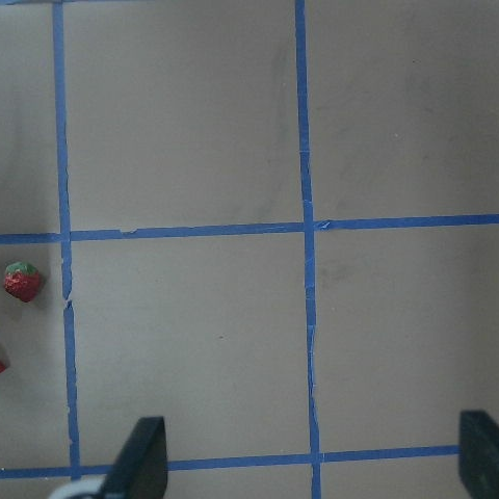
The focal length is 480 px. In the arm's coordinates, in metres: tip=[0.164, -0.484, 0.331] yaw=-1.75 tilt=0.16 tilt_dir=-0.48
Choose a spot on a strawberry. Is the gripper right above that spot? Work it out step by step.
Strawberry: pixel (23, 276)
Spot straight below the gripper: (274, 322)
Gap right in the picture ≈ -0.236 m
Gap up in the picture ≈ 0.054 m
Picture right, in the arm's axes = (cos(yaw), sin(yaw)) = (cos(-1.75), sin(-1.75)) = (-0.178, -0.984)
Picture up, in the arm's axes = (-sin(yaw), cos(yaw)) = (0.984, -0.178)
Move = gap right * picture right + gap up * picture up = -0.236 * (-0.178, -0.984) + 0.054 * (0.984, -0.178) = (0.095, 0.223) m
Goal = tip + move = (0.164, -0.484) + (0.095, 0.223) = (0.259, -0.261) m
Distance to move = sqrt(0.095^2 + 0.223^2) = 0.242 m
Lined up (within 0.02 m)? 0.242 >= 0.02, so no
